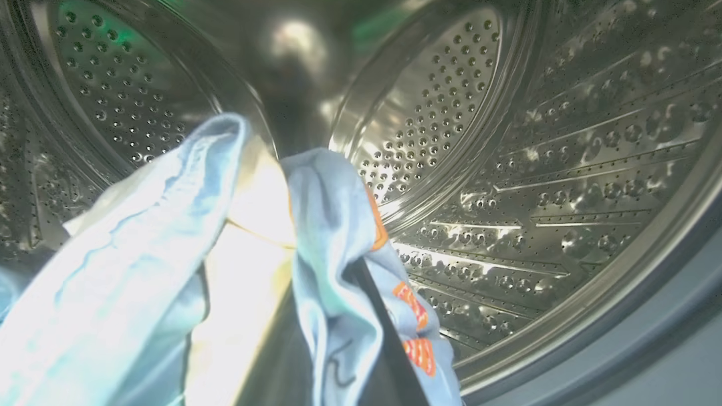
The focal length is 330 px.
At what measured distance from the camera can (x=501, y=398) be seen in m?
0.175

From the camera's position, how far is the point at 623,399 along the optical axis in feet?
0.446

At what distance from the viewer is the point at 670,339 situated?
129 millimetres

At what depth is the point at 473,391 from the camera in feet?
0.621

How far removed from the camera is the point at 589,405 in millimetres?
146

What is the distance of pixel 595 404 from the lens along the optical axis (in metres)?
0.143
